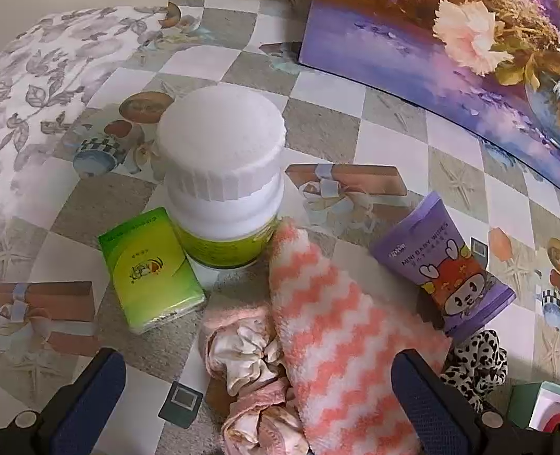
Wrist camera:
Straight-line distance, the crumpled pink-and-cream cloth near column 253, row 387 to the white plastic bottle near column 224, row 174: 10 centimeters.
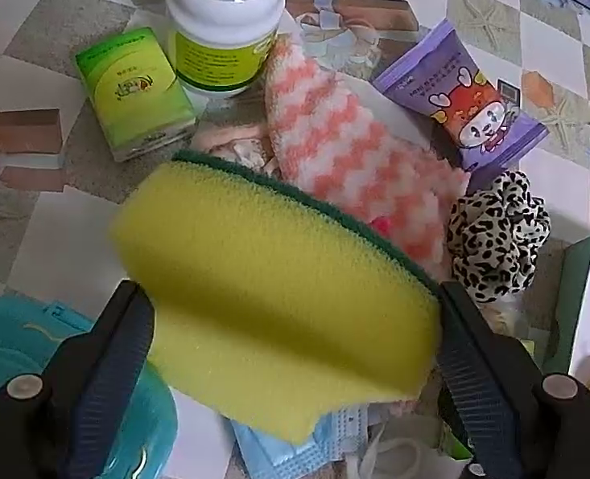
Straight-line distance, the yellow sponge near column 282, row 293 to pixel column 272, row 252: 1 centimeter.
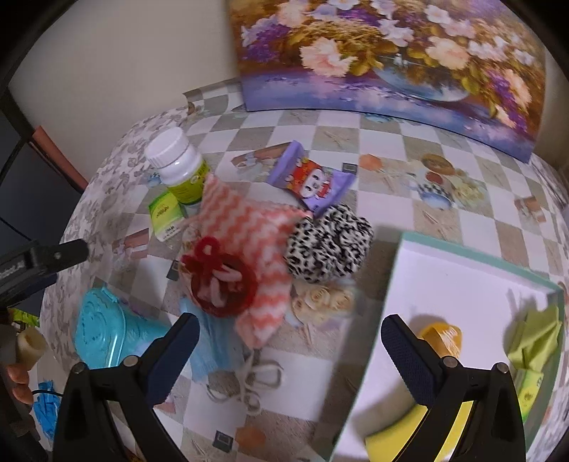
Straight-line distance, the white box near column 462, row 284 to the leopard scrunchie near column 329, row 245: 15 centimeters.
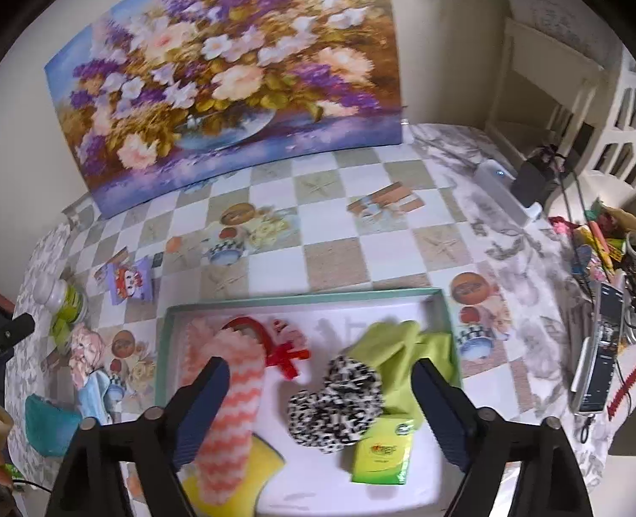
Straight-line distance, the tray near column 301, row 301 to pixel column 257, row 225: 13 centimeters.
